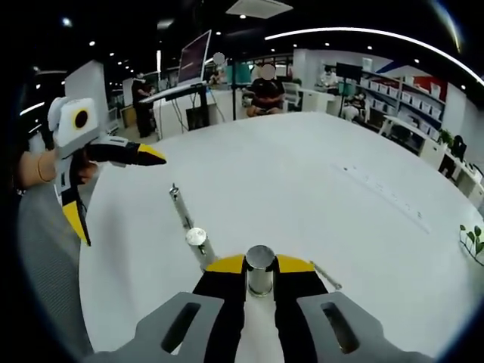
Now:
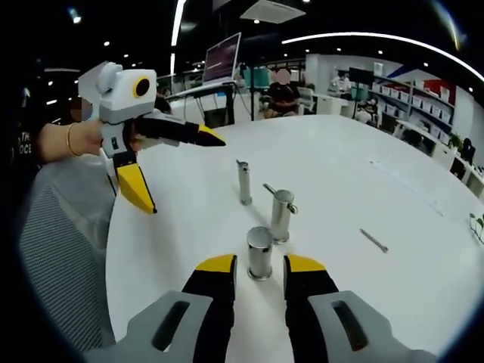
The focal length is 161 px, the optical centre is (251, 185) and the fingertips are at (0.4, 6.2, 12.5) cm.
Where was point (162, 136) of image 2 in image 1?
[110, 159]
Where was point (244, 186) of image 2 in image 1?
[182, 210]
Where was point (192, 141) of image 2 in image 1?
[134, 162]
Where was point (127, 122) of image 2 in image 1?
[75, 154]
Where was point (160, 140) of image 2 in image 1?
[109, 163]
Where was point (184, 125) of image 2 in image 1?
[126, 148]
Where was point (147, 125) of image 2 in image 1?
[94, 150]
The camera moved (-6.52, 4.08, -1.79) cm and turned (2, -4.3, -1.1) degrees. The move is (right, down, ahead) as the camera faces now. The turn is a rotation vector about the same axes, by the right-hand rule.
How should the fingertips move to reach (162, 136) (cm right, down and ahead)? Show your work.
Match in image 1: (110, 159)
Lens distortion: too large to triangulate
Estimated depth ~ 19.8 cm
Right of the camera ~ -12.8 cm
Down from the camera ~ -7.0 cm
Offset = (right, down, depth) - fingertips = (-12.8, -7.0, 19.8) - (0.4, 6.2, 12.5) = (-13.2, -13.2, 7.3) cm
Is that point where the fingertips would close? no
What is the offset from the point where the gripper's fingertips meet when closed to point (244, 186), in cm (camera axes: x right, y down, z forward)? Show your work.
Match in image 1: (182, 210)
Lens distortion: too large to triangulate
Estimated depth ~ 21.4 cm
Right of the camera = (x - centre x) * depth / focal length = (244 - 251) * 21.4 / 161 = -0.9 cm
Down from the camera = (y - centre y) * depth / focal length = (186 - 185) * 21.4 / 161 = 0.1 cm
Offset = (right, down, depth) - fingertips = (-0.9, 0.1, 21.4) - (0.4, 6.2, 12.5) = (-1.3, -6.1, 8.9) cm
Is that point where the fingertips would close? no
